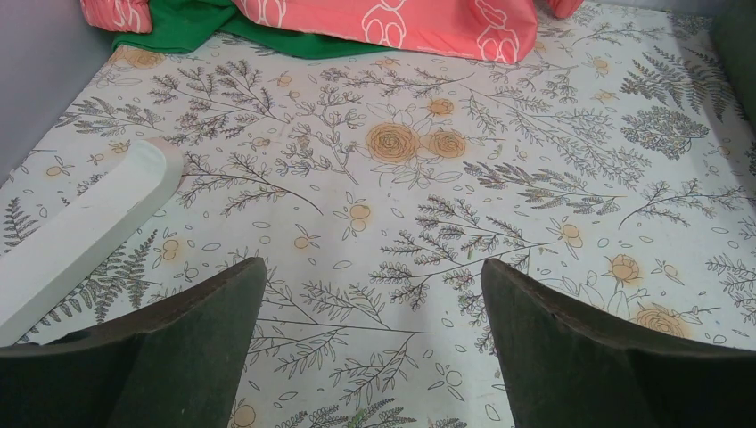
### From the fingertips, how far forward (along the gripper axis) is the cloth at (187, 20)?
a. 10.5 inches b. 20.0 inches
a

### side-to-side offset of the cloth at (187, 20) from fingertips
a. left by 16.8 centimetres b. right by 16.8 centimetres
a

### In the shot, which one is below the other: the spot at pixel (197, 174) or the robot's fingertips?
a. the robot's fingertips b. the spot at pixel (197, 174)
a

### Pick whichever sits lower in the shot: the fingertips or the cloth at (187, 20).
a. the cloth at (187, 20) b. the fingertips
b

